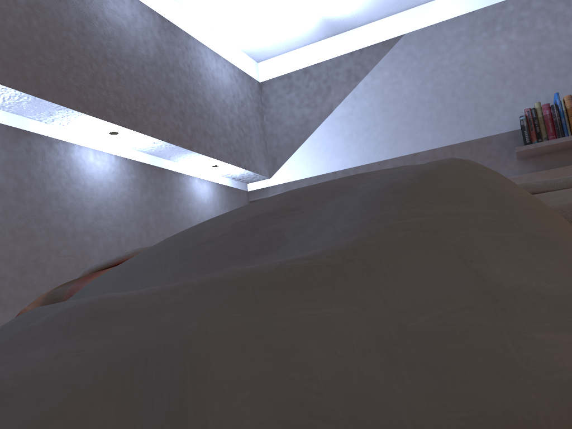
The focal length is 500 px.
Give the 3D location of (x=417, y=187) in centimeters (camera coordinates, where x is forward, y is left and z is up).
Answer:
(33, -9, 2)

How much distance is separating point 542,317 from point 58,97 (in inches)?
93.3

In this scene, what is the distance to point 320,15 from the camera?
3582 millimetres

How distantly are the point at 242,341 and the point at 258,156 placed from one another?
370 centimetres

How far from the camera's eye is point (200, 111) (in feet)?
10.7

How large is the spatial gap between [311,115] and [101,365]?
3.79 m

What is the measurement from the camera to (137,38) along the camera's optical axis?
9.24ft

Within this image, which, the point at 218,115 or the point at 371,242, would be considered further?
the point at 218,115

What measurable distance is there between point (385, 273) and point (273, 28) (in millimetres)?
3697

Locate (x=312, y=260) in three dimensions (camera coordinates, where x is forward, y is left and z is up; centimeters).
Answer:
(27, -1, -3)

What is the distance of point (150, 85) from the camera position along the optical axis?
112 inches

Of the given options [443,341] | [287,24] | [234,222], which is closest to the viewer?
[443,341]

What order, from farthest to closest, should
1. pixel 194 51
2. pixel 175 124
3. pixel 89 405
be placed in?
pixel 194 51 > pixel 175 124 > pixel 89 405

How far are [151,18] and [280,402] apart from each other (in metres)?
3.13

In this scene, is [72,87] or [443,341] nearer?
[443,341]

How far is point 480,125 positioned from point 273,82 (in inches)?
66.2

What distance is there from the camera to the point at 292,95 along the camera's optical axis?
158 inches

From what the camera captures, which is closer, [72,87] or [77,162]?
[72,87]

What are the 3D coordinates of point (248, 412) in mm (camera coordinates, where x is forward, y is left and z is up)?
(211, 16, -84)

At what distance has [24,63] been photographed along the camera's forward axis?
2108 millimetres

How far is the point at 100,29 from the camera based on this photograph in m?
2.56

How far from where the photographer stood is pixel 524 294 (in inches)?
10.2

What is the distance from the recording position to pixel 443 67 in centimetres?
348
